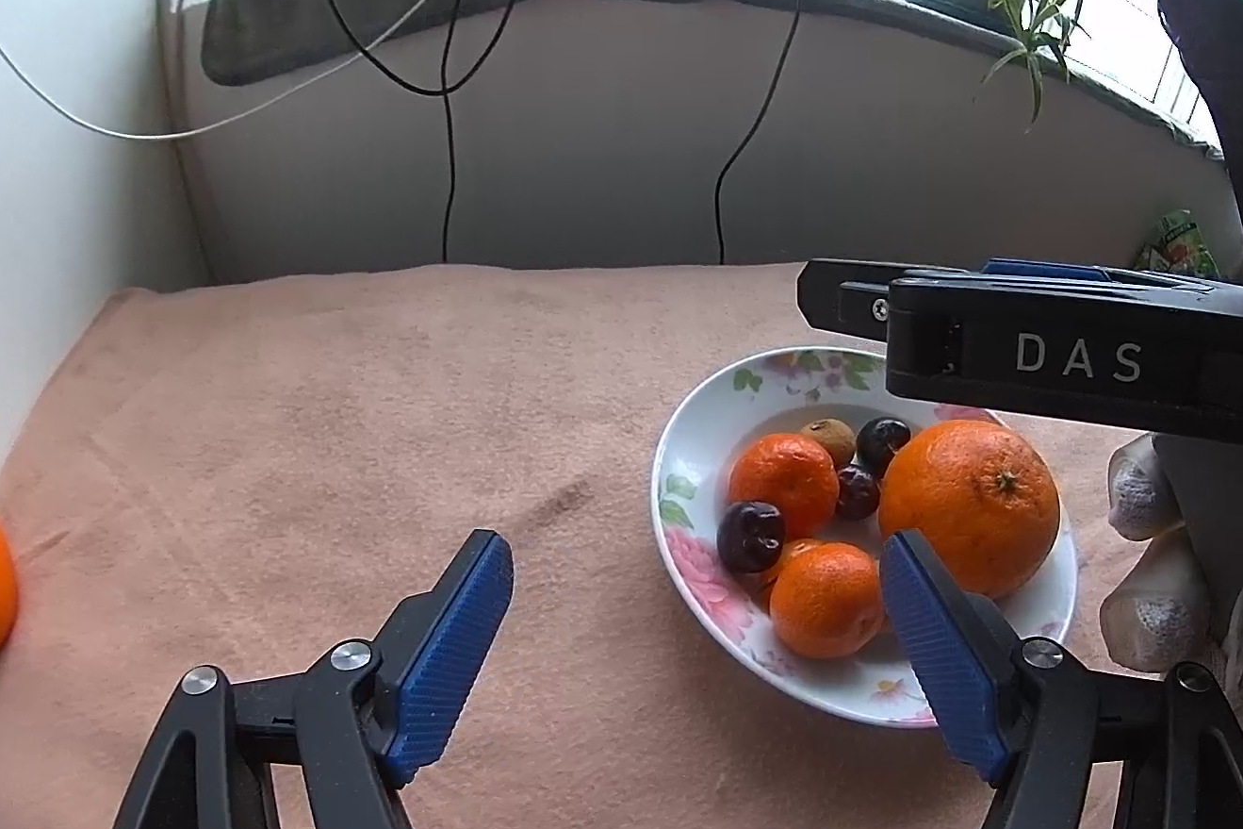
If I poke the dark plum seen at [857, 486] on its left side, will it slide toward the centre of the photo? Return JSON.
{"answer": "no"}

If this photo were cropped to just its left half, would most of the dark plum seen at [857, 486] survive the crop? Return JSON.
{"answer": "no"}

